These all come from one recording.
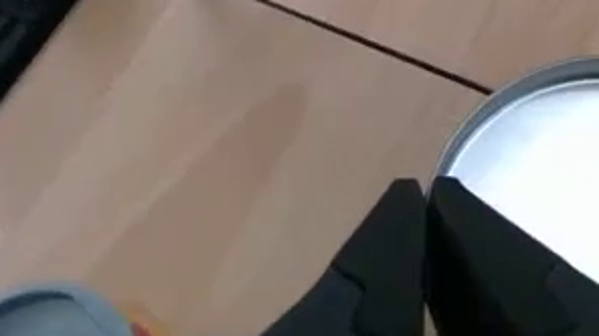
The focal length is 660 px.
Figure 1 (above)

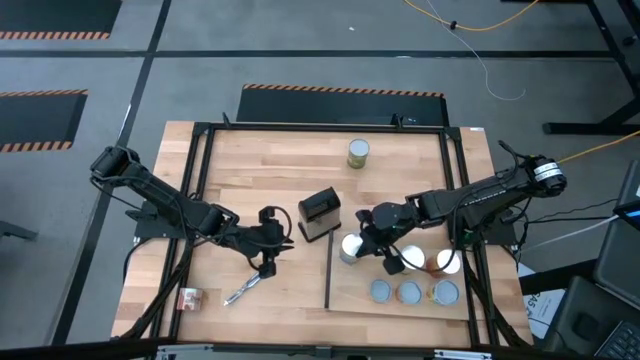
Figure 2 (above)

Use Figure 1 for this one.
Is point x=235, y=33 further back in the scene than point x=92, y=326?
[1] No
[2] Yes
2
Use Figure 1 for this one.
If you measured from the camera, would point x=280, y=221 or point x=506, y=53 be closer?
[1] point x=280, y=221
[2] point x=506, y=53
1
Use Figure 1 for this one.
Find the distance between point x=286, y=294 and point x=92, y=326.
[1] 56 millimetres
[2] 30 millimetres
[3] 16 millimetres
1
